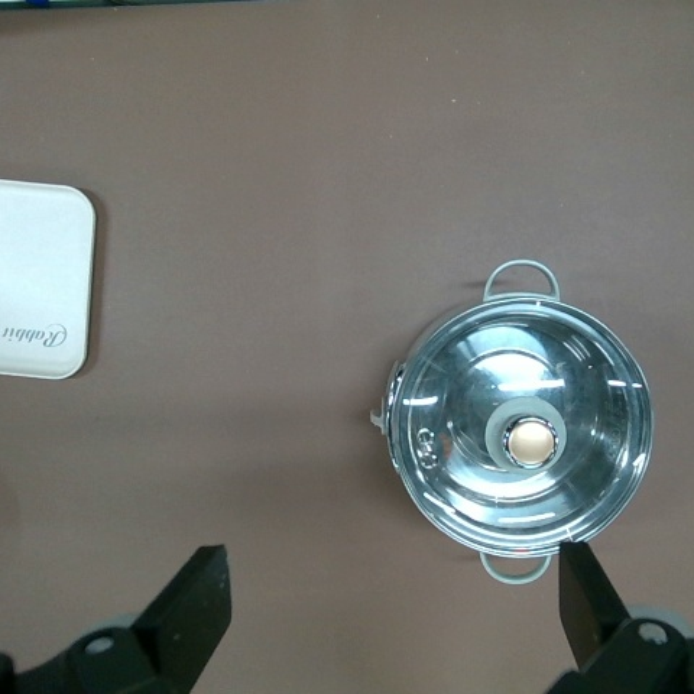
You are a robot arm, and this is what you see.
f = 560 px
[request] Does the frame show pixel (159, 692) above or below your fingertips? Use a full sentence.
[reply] Pixel (159, 692) appears below the fingertips in the frame.
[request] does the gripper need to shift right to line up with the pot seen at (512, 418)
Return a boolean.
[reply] true
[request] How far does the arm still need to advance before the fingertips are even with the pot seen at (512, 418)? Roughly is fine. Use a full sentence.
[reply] The axial distance from the jaws to the pot seen at (512, 418) is 12 inches.
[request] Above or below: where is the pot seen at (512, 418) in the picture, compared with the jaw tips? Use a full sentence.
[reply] The pot seen at (512, 418) appears above the jaw tips in the picture.
